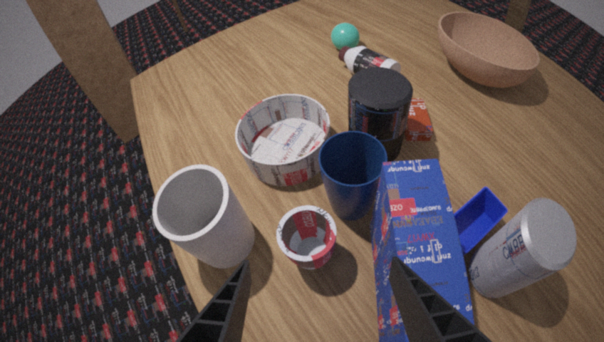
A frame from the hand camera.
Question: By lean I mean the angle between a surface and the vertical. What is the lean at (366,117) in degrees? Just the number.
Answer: 0

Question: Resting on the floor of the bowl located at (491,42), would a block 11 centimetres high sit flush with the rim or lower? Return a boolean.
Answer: False

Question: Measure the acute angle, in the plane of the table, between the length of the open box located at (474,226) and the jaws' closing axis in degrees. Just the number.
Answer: 30

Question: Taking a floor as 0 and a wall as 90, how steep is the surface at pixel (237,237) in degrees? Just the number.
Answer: 89

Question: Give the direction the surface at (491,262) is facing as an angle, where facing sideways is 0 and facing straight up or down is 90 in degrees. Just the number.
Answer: 0

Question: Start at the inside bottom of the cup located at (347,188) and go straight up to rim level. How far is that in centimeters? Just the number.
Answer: 8

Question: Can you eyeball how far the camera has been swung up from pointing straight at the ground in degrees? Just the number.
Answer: 35

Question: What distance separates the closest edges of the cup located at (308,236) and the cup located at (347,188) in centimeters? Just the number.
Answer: 2

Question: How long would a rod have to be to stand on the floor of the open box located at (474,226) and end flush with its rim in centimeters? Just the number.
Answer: 4

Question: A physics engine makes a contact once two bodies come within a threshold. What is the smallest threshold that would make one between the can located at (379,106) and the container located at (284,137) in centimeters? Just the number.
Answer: 2

